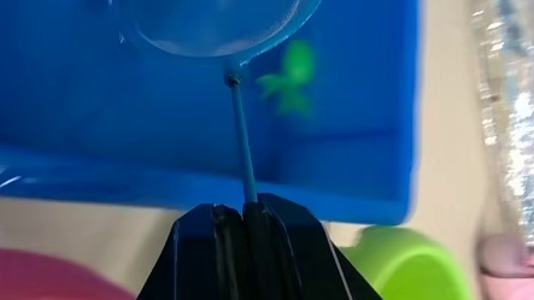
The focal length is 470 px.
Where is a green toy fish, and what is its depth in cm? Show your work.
Location: (288, 84)
Endpoints: (264, 75), (312, 79)
Apparent size = √((312 − 264)² + (79 − 75)²) = 48 px
Physical size ≈ 2.4 cm
Depth = focal length × physical size ÷ apparent size = 470 × 2.4 ÷ 48 = 23.5 cm
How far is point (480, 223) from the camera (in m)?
0.468
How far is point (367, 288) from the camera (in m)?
0.064
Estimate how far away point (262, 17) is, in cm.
17.3
